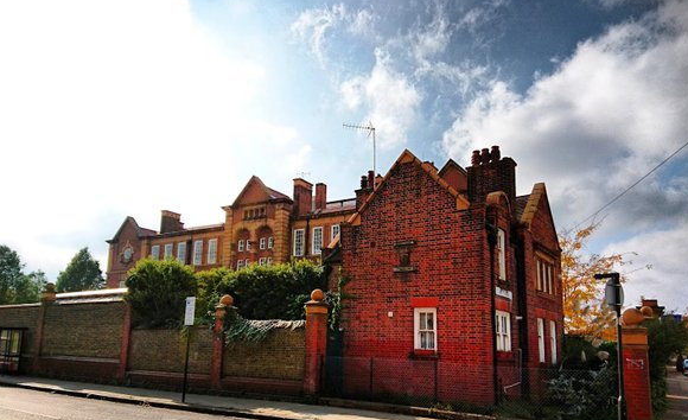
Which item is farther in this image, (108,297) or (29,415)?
(108,297)

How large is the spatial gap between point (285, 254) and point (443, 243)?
31001mm

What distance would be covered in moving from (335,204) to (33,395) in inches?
1297

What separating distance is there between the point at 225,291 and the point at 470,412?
39.3 ft

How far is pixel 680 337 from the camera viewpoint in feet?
76.5

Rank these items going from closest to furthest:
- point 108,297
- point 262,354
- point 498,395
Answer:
point 498,395 < point 262,354 < point 108,297

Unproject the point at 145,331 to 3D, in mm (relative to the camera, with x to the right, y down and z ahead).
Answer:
(-8263, 5066, 22605)

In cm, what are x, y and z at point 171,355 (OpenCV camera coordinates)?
(-678, 572, 2134)

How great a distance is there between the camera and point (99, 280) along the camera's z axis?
262ft

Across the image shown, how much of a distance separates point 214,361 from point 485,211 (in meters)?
11.1

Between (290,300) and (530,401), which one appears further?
(290,300)

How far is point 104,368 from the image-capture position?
23.4m

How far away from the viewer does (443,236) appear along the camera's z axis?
1767 centimetres

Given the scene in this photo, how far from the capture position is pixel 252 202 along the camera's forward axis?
49.8 meters

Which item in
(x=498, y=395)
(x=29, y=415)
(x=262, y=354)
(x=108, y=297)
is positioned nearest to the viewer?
(x=29, y=415)

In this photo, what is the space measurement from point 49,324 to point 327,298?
15812 millimetres

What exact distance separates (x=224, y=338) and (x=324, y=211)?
90.9 ft

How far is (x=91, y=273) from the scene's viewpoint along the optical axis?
3123 inches

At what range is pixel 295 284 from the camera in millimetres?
21773

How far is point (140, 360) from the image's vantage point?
22365 mm

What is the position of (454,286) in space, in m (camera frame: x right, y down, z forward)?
(3.52, 2.43, 17.06)

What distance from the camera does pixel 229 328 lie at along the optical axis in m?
19.9

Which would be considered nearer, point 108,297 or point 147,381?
point 147,381
